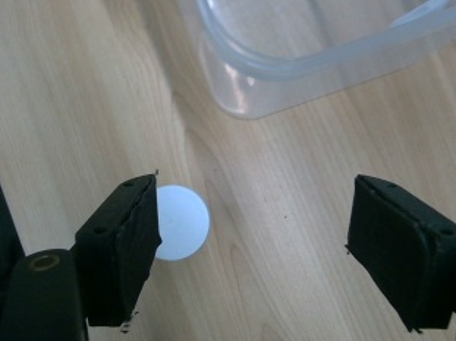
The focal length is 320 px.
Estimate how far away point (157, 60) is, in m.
0.231
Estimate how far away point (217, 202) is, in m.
0.225
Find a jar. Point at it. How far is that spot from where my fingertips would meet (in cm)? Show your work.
Where the fingertips would meet: at (251, 193), depth ≈ 11.2 cm
Jar: at (182, 221), depth ≈ 16.9 cm
Ahead = object depth − fingertip depth = 16.9 − 11.2 = 5.7 cm
Right of the fingertips ≈ -3.2 cm
Down from the fingertips ≈ 1.8 cm
Total distance = √(ahead² + right² + down²) = √(5.7² + (-3.2)² + 1.8²) = 6.8 cm
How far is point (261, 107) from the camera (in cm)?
23.3
